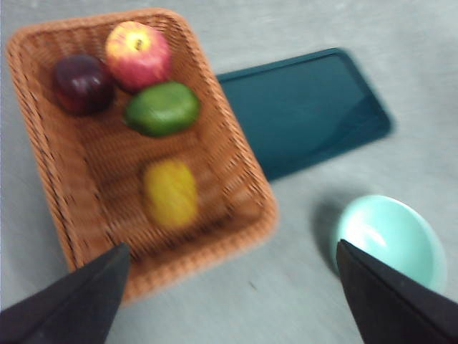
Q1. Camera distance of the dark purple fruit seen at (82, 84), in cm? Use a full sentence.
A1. The range from the camera to the dark purple fruit seen at (82, 84) is 32.8 centimetres.

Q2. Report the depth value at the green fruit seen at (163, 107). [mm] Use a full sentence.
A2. The range from the camera to the green fruit seen at (163, 107) is 343 millimetres.

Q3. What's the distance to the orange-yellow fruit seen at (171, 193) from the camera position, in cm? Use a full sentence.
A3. The distance from the camera to the orange-yellow fruit seen at (171, 193) is 31.4 centimetres.

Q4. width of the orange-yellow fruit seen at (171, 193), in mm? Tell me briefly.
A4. The orange-yellow fruit seen at (171, 193) is roughly 53 millimetres across.

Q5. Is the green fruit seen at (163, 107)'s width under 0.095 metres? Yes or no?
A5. yes

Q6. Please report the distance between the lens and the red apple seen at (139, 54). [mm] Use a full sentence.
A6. In this image, the depth of the red apple seen at (139, 54) is roughly 342 millimetres.

